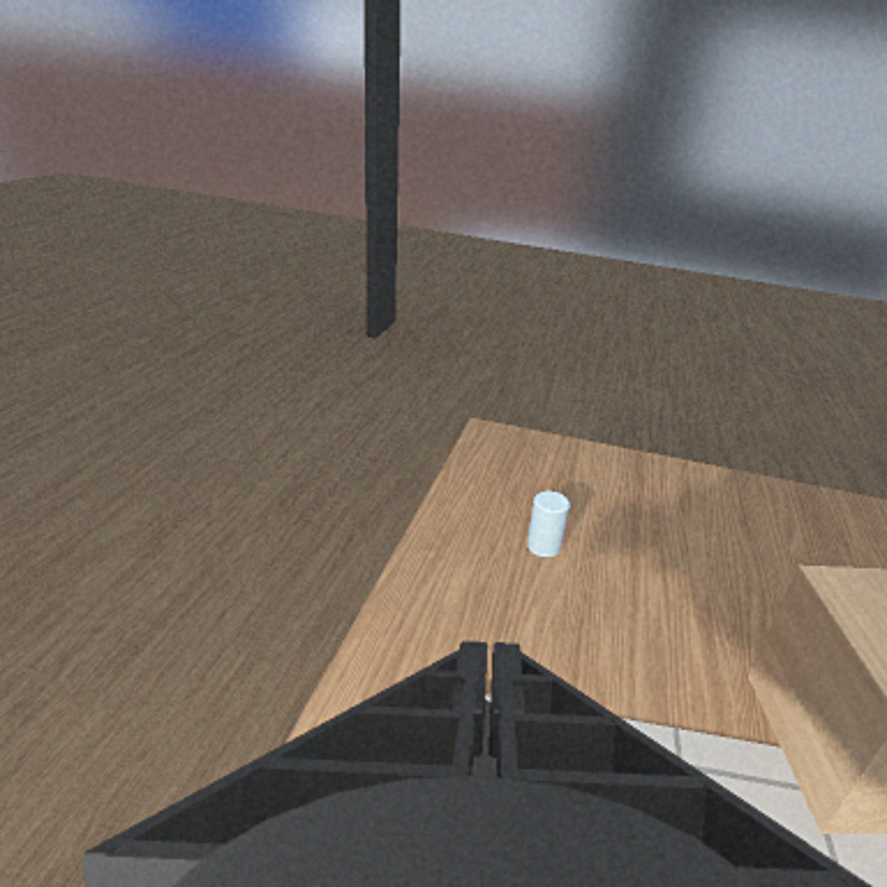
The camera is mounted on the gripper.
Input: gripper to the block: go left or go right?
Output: Right
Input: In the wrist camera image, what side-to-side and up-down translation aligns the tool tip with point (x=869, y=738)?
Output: 13.8 cm right, 7.8 cm down
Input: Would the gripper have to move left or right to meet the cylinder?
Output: Right
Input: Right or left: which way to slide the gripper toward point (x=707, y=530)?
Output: Right
